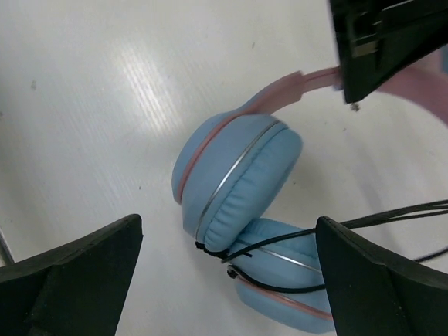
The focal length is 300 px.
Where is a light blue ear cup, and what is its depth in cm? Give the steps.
Pixel: (242, 170)
Endpoints: (194, 236), (277, 120)
Span in pixels = sqrt((277 - 194)**2 + (236 - 120)**2) = 143 px
True span ~ 8.1 cm
Distance from the camera = focal length * true span / span in pixels = 300 * 8.1 / 143 = 17.0 cm
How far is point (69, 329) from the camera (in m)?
0.087
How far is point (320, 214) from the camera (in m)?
0.326
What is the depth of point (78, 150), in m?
0.292
